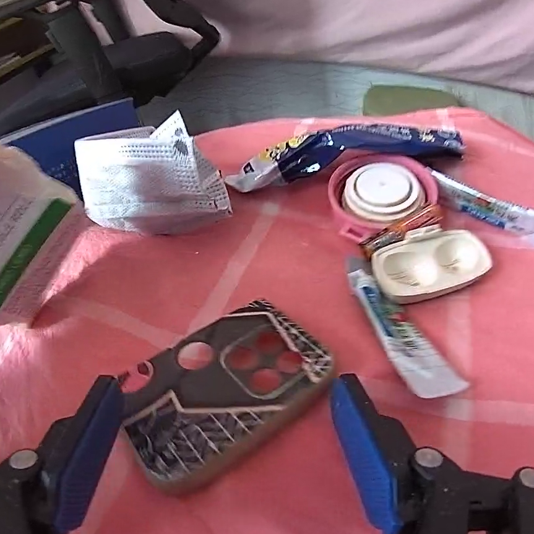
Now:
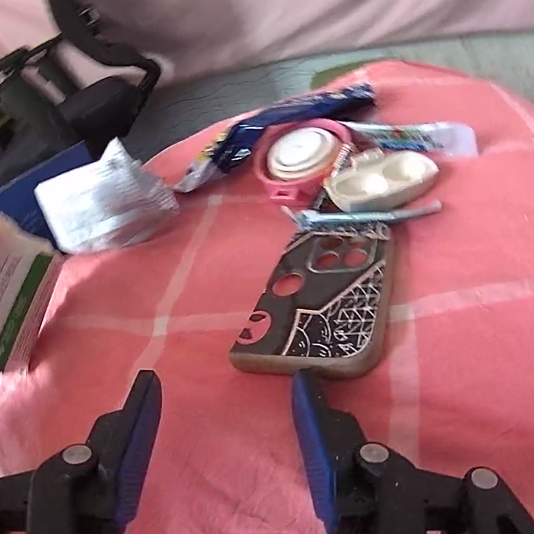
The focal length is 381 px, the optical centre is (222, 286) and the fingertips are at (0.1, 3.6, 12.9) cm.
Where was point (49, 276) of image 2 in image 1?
[61, 233]
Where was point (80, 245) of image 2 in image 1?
[110, 220]
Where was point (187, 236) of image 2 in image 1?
[234, 244]
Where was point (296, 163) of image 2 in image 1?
[376, 203]
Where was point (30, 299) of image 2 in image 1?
[34, 250]
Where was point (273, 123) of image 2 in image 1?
[355, 146]
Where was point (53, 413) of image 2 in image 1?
[44, 402]
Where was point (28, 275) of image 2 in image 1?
[36, 223]
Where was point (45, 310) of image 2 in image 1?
[53, 276]
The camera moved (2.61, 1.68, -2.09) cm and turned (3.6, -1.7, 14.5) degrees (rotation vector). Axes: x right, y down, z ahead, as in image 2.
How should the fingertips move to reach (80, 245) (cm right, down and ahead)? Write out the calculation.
Same point in image 1: (110, 220)
Lens distortion: too large to triangulate
Estimated depth ≈ 21.4 cm
Right of the camera ≈ -8.5 cm
Down from the camera ≈ -2.4 cm
Offset = (right, down, depth) - fingertips = (-8.5, -2.4, 21.4) - (0.1, 3.6, 12.9) = (-8.6, -6.0, 8.5) cm
Is that point where the fingertips would close? no
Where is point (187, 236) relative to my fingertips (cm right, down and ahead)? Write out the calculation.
Same point in image 1: (234, 244)
Lens distortion: small
Corrected for the turn = (234, 244) rotated by (-3.6, 1.7, -14.5) degrees = (237, 265)
Disparity in x = 237 - 187 = 50 px
Pixels from centre = 237 - 222 = 15 px
Depth = (focal length · move right - pixels from centre · move ahead) / disparity = (381 · 2.61 - 15 · (-2.09)) / 50 = (994.41 - (-31.35)) / 50 = 1025.76 / 50 = 20.5 cm
Right of the camera = (x - centre x) · depth / focal length = (187 - 222) · 20.5 / 381 = -1.9 cm
Down from the camera = (y - centre y) · depth / focal length = (236 - 286) · 20.5 / 381 = -2.7 cm
Offset = (right, down, depth) - fingertips = (-1.9, -2.7, 20.5) - (0.1, 3.6, 12.9) = (-2.0, -6.3, 7.6) cm
Is that point where the fingertips would close? no
